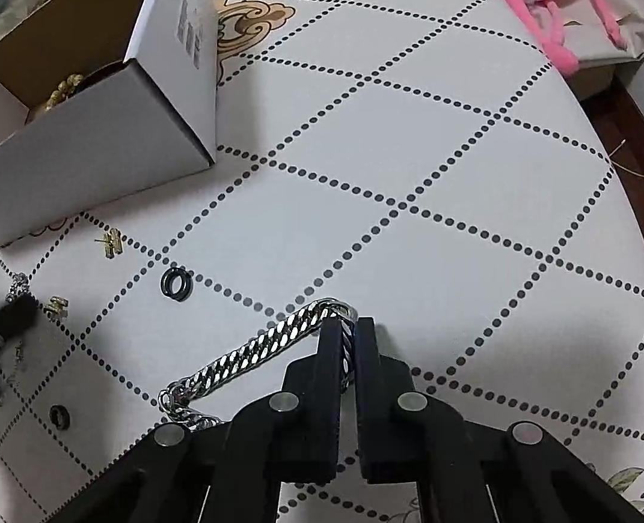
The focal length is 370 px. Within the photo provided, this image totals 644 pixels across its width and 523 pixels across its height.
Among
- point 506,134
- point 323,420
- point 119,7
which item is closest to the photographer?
point 323,420

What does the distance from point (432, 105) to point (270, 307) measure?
0.111 meters

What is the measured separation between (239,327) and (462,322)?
8.4cm

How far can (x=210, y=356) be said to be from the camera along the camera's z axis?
5.46 inches

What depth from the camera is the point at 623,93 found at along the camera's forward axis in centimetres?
50.1

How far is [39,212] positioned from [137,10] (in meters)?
0.132

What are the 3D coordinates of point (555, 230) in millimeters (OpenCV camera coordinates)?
(93, -11, 127)

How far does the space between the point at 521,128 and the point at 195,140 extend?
0.142m

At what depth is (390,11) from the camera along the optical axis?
6.73 inches

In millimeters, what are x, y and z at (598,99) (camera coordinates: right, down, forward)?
(592, -340, 575)

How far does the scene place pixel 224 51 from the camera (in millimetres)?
181

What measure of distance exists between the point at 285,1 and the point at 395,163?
13.7 centimetres

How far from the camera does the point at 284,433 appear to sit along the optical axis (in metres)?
0.071

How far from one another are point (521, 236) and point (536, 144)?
0.045 metres

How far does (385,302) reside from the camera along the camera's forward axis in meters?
0.133

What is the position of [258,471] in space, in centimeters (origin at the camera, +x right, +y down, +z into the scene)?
(-1.2, 3.7, 5.7)

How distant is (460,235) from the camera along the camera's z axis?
134mm

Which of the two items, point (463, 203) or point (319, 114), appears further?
point (319, 114)

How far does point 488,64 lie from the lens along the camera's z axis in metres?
0.151

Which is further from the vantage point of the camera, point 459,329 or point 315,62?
point 315,62

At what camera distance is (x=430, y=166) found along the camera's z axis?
0.469ft

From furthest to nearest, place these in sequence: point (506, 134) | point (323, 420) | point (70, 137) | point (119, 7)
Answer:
point (119, 7) > point (506, 134) > point (70, 137) > point (323, 420)
